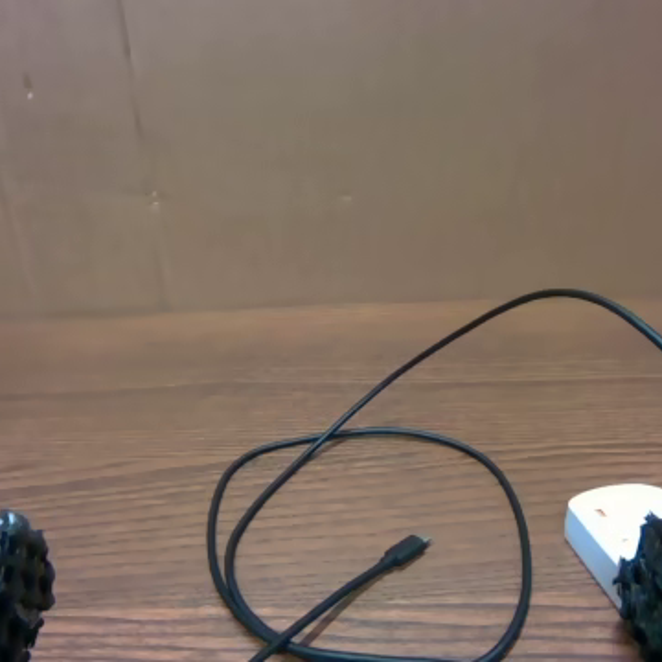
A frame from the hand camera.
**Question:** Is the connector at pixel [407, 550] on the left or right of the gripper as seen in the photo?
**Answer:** Right

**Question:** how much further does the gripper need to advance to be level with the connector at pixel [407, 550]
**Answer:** 0.171m

